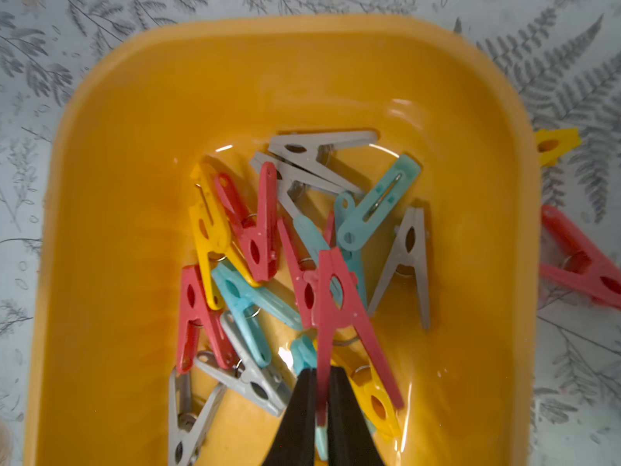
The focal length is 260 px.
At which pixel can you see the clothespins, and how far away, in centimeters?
(275, 242), 13.8 centimeters

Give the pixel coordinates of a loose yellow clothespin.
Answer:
(555, 143)

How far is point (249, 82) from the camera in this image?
0.114 meters

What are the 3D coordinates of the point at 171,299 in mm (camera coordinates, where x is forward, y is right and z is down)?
(155, -80, 36)

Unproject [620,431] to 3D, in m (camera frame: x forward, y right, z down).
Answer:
(0.118, 0.148, 0.088)

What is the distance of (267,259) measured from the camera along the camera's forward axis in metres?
0.134

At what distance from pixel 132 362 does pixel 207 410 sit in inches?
1.80

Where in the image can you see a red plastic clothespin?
(338, 294)

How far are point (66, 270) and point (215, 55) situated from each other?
0.097 meters

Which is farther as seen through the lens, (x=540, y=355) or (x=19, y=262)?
(x=19, y=262)

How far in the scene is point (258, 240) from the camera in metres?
0.132

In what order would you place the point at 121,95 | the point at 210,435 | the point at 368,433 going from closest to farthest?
1. the point at 368,433
2. the point at 121,95
3. the point at 210,435

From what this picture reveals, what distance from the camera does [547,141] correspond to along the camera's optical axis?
4.63 inches

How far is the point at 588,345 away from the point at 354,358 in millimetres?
114

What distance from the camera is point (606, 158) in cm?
12.2

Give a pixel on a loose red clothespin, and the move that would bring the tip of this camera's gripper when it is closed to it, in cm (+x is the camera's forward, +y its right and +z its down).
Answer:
[589, 274], offset (1.6, 12.1, -3.3)

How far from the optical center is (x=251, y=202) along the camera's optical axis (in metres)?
0.149

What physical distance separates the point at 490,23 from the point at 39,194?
11.71 inches

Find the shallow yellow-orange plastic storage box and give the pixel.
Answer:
[146, 169]

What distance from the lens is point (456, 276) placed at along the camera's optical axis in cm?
11.4

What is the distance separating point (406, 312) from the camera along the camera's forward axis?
13.5cm
